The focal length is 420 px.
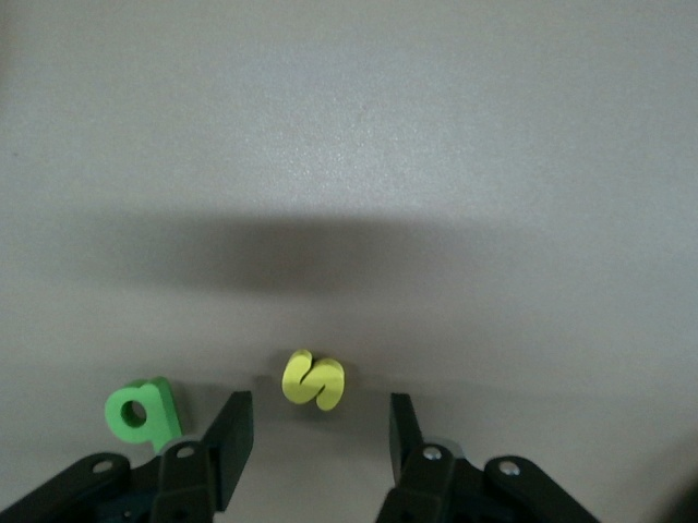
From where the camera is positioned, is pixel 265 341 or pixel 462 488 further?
pixel 265 341

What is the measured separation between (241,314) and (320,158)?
0.229ft

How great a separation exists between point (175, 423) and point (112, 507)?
0.075 metres

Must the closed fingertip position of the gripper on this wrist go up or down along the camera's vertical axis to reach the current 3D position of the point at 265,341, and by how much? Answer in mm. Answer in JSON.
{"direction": "up", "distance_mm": 28}

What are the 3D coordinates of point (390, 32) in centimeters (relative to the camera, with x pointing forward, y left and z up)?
(15.7, -1.5, 8.7)

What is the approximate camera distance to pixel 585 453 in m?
0.182

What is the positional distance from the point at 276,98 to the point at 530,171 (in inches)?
4.04

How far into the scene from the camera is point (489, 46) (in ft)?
0.520

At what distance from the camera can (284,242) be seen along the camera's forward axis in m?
0.167

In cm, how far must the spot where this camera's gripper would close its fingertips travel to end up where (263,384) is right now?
3.0

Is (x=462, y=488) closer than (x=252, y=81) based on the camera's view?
Yes

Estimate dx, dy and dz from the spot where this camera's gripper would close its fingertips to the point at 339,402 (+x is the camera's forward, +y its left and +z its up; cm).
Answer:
(1.3, -0.6, 0.1)

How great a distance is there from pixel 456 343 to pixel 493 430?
4.3 cm

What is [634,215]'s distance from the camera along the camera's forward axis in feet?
0.552

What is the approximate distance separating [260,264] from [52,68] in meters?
0.106

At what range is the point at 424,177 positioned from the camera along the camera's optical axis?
6.48 inches

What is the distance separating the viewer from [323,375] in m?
0.168

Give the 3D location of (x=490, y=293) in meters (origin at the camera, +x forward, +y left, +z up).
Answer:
(0.172, -0.056, -0.012)

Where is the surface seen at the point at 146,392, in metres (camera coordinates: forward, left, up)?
(0.166, 0.081, -0.051)

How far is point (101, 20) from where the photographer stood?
0.155 m

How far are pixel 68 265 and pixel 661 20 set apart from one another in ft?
0.815

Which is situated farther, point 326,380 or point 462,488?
point 326,380

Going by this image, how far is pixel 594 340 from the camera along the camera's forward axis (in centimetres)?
17.5

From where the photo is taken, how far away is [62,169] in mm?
162

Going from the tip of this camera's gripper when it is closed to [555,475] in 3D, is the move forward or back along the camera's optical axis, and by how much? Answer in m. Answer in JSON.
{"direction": "forward", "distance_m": 0.019}
